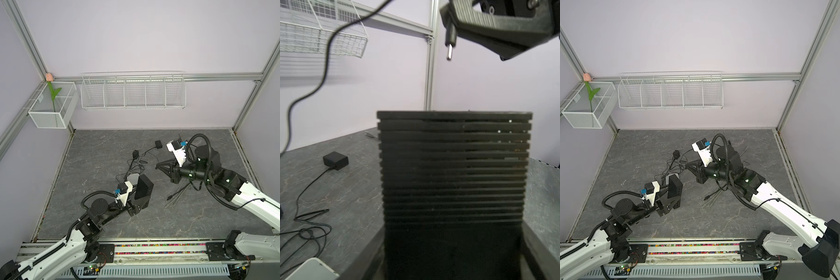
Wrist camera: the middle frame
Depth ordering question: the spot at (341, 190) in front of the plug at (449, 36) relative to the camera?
no
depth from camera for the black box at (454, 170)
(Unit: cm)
Looks like 6.7 cm.
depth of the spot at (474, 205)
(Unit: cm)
I'd say 6.8 cm.
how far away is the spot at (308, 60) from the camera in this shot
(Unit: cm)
Around 54.0 cm.
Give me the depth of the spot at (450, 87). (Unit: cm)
That's 83.4 cm.
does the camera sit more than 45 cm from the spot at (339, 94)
yes
